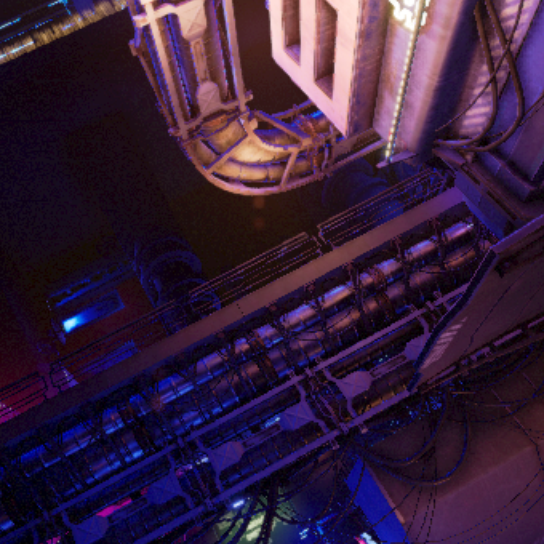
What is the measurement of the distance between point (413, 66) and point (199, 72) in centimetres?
774

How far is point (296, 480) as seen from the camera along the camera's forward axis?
49.5m

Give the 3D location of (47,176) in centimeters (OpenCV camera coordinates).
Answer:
(-3160, -1319, 6867)

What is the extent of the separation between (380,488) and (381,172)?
57.7 m

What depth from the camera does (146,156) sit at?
7565cm

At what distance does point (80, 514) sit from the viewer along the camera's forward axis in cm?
1638

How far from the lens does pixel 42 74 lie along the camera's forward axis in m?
64.0

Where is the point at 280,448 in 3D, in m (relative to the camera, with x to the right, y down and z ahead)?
(0.20, 6.03, 17.31)

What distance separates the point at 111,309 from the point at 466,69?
218ft

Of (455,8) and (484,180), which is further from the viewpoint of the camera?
(484,180)

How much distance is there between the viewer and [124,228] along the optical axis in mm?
68203

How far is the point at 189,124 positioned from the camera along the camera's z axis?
650 inches

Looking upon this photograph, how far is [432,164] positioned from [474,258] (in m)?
7.51

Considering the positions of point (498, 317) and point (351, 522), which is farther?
point (351, 522)

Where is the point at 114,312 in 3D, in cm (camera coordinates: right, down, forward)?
(-2234, 580, 6937)

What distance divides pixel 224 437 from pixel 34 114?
193ft

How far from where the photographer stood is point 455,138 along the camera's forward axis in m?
10.9

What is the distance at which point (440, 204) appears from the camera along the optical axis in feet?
62.3

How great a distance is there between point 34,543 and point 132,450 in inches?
164

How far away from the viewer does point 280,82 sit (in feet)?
239

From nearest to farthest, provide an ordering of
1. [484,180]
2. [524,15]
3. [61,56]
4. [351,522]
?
[524,15] < [484,180] < [351,522] < [61,56]

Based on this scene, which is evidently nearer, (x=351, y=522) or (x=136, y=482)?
(x=136, y=482)

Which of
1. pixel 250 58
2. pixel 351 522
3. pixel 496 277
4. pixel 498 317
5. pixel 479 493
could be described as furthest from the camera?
pixel 250 58
